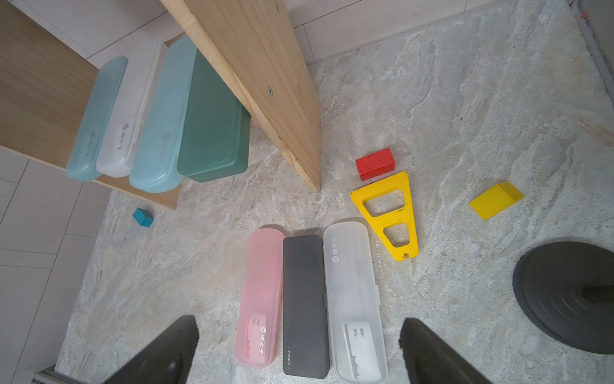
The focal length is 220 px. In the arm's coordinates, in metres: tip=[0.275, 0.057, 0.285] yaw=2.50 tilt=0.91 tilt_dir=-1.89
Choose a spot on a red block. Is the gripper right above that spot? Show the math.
Red block: at (374, 164)
Spot straight below the gripper: (364, 305)
Offset right in the image ≈ 0.040 m
Offset up in the image ≈ 0.206 m
Image right, in the arm's axes = (cos(yaw), sin(yaw)) = (cos(2.50), sin(2.50)) = (-0.801, 0.598)
Image up, in the arm's axes = (-sin(yaw), cos(yaw)) = (-0.598, -0.801)
Move = offset right · image right + offset up · image up = 0.040 · (-0.801, 0.598) + 0.206 · (-0.598, -0.801) = (-0.155, -0.141) m
Target = tip + move = (0.275, 0.057) + (-0.155, -0.141) = (0.120, -0.084) m
Distance to move = √((-0.155)² + (-0.141)²) = 0.210 m
Lined up (within 0.02 m)? 0.210 ≥ 0.02, so no
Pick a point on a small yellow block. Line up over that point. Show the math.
Small yellow block: at (504, 194)
Spot straight below the gripper: (364, 305)
Offset right in the image ≈ 0.195 m
Offset up in the image ≈ 0.130 m
Image right, in the arm's axes = (cos(yaw), sin(yaw)) = (cos(2.50), sin(2.50)) = (-0.801, 0.598)
Image up, in the arm's axes = (-sin(yaw), cos(yaw)) = (-0.598, -0.801)
Move = offset right · image right + offset up · image up = 0.195 · (-0.801, 0.598) + 0.130 · (-0.598, -0.801) = (-0.234, 0.012) m
Target = tip + move = (0.275, 0.057) + (-0.234, 0.012) = (0.041, 0.069) m
Distance to move = √((-0.234)² + 0.012²) = 0.234 m
Lined up before moving (within 0.02 m)? 0.234 ≥ 0.02, so no
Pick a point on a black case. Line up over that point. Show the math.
Black case: at (305, 322)
Spot straight below the gripper: (364, 305)
Offset right in the image ≈ -0.091 m
Offset up in the image ≈ -0.023 m
Image right, in the arm's axes = (cos(yaw), sin(yaw)) = (cos(2.50), sin(2.50)) = (-0.801, 0.598)
Image up, in the arm's axes = (-sin(yaw), cos(yaw)) = (-0.598, -0.801)
Move = offset right · image right + offset up · image up = -0.091 · (-0.801, 0.598) + (-0.023) · (-0.598, -0.801) = (0.087, -0.036) m
Target = tip + move = (0.275, 0.057) + (0.087, -0.036) = (0.362, 0.021) m
Distance to move = √(0.087² + (-0.036)²) = 0.094 m
Lined up before moving (within 0.02 m)? 0.094 ≥ 0.02, so no
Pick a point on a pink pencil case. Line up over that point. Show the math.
Pink pencil case: at (261, 293)
Spot straight below the gripper: (364, 305)
Offset right in the image ≈ -0.181 m
Offset up in the image ≈ 0.015 m
Image right, in the arm's axes = (cos(yaw), sin(yaw)) = (cos(2.50), sin(2.50)) = (-0.801, 0.598)
Image up, in the arm's axes = (-sin(yaw), cos(yaw)) = (-0.598, -0.801)
Move = offset right · image right + offset up · image up = -0.181 · (-0.801, 0.598) + 0.015 · (-0.598, -0.801) = (0.136, -0.120) m
Target = tip + move = (0.275, 0.057) + (0.136, -0.120) = (0.411, -0.063) m
Distance to move = √(0.136² + (-0.120)²) = 0.181 m
Lined up before moving (within 0.02 m)? 0.181 ≥ 0.02, so no
